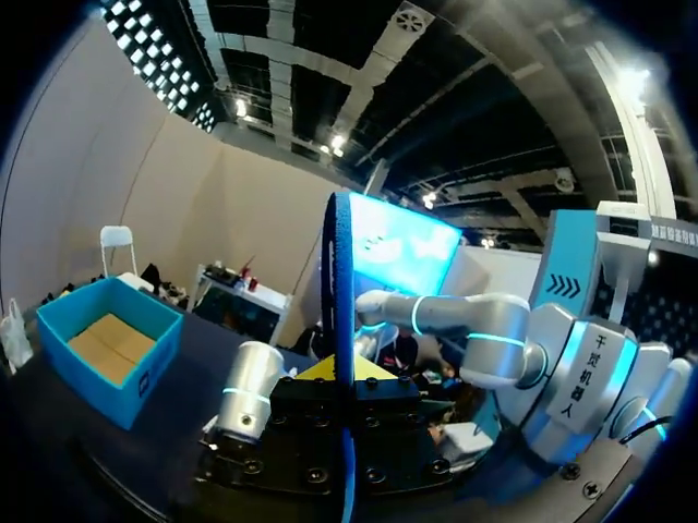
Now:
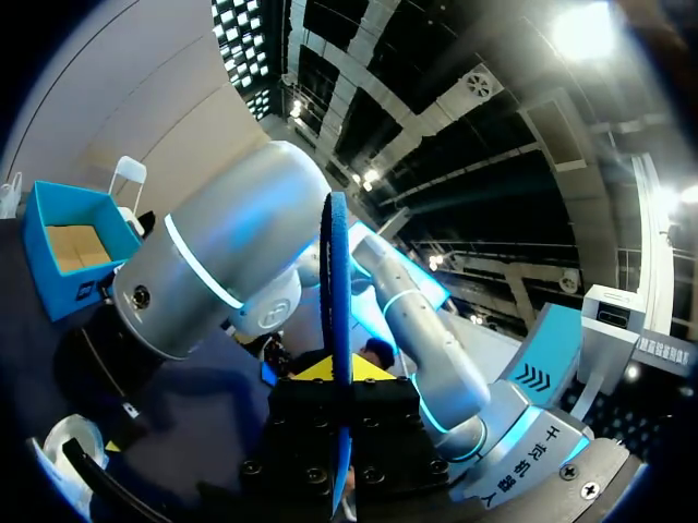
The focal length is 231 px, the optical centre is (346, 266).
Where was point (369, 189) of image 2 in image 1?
[340, 154]
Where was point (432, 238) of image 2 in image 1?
[418, 178]
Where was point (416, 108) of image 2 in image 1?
[356, 63]
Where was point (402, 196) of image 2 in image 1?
[375, 150]
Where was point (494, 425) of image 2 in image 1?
[551, 345]
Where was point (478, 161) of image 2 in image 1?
[435, 93]
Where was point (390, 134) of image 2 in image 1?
[341, 96]
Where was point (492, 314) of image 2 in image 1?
[500, 232]
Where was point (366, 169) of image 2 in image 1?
[331, 137]
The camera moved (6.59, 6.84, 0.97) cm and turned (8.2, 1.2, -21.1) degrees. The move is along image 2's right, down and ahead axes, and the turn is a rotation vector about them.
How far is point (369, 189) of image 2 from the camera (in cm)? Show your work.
In image 1: (340, 154)
Lens distortion: too large to triangulate
Depth ~ 907.2 cm
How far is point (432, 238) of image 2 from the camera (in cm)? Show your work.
In image 1: (418, 178)
Lens distortion: too large to triangulate
Depth ~ 866.2 cm
